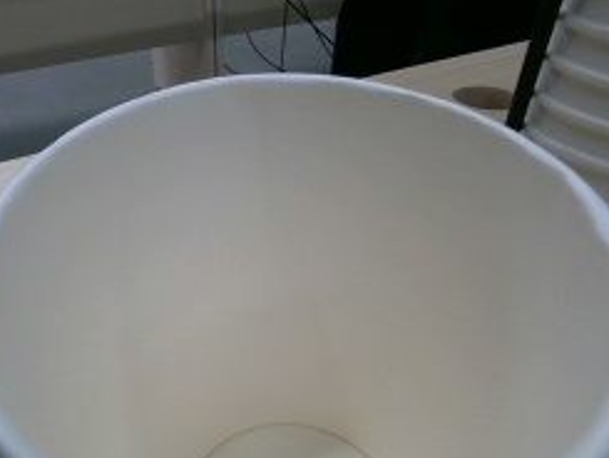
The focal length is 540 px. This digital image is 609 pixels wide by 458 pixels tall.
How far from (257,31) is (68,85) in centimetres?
68.2

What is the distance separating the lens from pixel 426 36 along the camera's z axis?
4.189 feet

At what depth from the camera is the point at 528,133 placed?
22.2 cm

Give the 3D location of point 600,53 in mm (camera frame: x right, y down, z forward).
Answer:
(94, -57, 192)

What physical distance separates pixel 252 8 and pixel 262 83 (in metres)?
1.50

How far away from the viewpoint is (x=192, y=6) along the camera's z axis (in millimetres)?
1409

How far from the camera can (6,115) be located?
1536mm

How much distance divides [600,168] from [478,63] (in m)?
0.32

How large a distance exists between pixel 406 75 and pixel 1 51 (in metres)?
1.16

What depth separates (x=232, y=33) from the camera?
1.49m

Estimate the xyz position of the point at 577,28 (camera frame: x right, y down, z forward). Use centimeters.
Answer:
(8.9, -6.6, 19.5)

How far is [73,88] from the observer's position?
5.624ft

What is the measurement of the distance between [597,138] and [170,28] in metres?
1.39

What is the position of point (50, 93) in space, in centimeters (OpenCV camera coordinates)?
(-82.7, -44.5, 167.4)

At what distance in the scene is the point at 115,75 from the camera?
1.79 metres

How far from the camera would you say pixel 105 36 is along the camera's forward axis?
1332mm

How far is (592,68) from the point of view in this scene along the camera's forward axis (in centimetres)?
19.5

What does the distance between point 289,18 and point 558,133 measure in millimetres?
1476
